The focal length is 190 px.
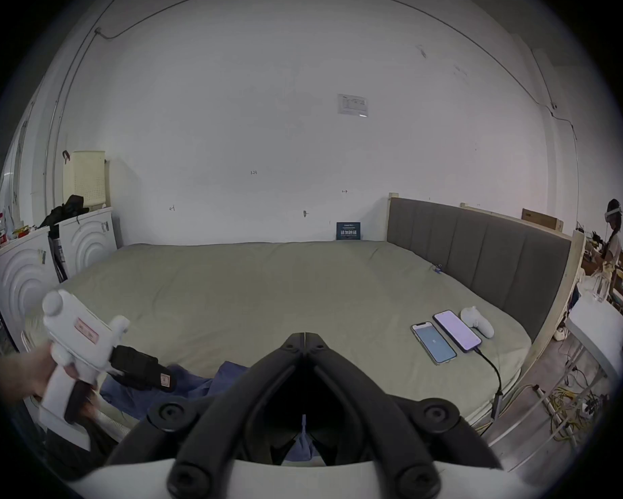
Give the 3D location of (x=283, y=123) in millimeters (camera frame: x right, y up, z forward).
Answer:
(-176, 825, 1074)

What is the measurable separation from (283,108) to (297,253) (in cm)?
95.7

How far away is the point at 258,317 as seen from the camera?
49.2 cm

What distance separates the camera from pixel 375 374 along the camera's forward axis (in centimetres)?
32.3

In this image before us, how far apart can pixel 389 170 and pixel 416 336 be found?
118.4 centimetres

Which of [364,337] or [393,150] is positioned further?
[393,150]

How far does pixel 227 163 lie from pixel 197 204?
0.352 metres

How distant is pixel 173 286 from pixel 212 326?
0.319 metres

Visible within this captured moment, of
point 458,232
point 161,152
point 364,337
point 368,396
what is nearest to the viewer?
point 368,396

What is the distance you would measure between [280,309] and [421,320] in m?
0.409

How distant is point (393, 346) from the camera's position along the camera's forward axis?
0.393m

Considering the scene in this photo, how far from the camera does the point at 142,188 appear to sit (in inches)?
41.10

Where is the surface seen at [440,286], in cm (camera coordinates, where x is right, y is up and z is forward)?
(47.3, -13.6, 59.6)

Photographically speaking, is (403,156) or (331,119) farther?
(403,156)

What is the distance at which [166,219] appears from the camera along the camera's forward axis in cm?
114.3

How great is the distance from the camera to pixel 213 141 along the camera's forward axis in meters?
1.042

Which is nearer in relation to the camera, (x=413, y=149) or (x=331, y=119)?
(x=331, y=119)

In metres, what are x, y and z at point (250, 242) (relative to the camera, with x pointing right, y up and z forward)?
(-0.413, 0.047, 1.252)

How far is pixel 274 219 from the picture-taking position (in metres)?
1.256

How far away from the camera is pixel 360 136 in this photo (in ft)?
3.790

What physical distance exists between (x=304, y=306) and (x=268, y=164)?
38.07 inches

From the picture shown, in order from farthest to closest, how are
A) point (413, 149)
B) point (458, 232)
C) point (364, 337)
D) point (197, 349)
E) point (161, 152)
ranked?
point (413, 149) > point (161, 152) > point (458, 232) > point (364, 337) > point (197, 349)

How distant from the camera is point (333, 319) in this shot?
0.493 m
